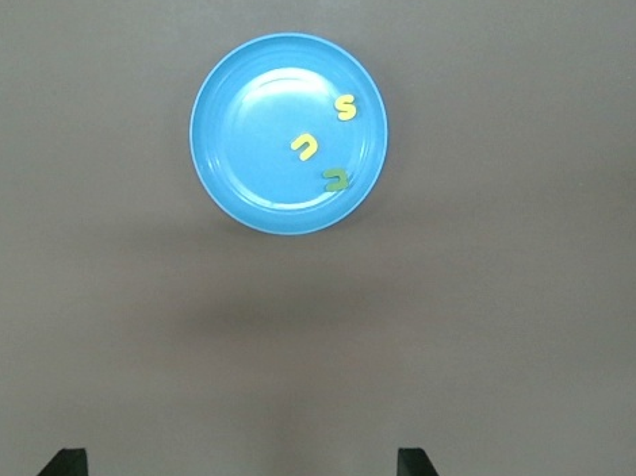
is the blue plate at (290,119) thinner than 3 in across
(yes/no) No.
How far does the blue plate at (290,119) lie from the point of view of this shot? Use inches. 21.1 in.
